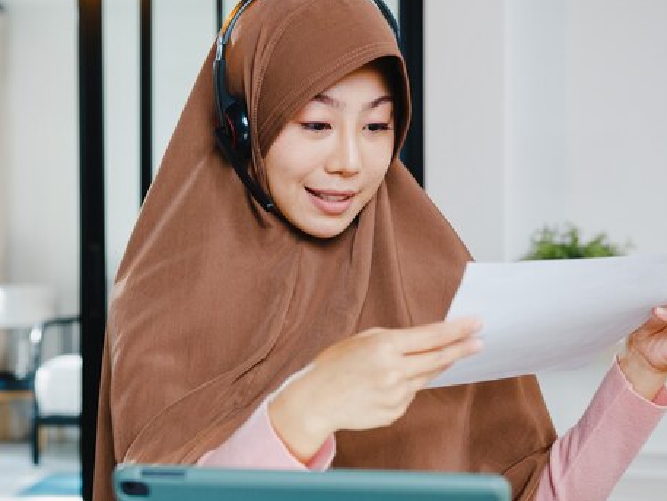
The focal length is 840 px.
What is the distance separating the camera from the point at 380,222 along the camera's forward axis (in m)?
0.96

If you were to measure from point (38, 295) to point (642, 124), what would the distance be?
3694mm

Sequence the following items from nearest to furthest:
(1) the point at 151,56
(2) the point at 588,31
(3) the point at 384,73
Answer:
1. (3) the point at 384,73
2. (1) the point at 151,56
3. (2) the point at 588,31

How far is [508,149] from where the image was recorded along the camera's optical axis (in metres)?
2.09

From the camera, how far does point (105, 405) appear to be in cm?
98

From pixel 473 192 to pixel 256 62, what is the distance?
1.24 meters

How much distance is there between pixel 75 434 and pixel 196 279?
15.8ft

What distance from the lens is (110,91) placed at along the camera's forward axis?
206cm

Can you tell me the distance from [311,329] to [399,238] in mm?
171

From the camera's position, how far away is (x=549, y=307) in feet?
2.27

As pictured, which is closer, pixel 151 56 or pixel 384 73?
pixel 384 73

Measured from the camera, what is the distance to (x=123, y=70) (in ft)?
6.84

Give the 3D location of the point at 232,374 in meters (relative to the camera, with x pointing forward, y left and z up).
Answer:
(0.85, 0.10, -0.13)

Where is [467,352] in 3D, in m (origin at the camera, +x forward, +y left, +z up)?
(0.63, -0.10, -0.08)

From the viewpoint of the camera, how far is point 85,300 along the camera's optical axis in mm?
1964

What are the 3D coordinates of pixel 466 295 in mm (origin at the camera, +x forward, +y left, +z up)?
(625, -98, -33)

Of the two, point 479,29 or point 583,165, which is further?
point 583,165

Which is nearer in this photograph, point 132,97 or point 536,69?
point 132,97

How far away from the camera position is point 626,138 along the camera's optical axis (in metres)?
2.60

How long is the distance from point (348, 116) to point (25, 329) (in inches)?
196

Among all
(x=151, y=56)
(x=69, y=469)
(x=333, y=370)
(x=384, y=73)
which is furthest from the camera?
(x=69, y=469)

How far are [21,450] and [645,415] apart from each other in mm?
4865

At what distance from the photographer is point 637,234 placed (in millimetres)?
2605
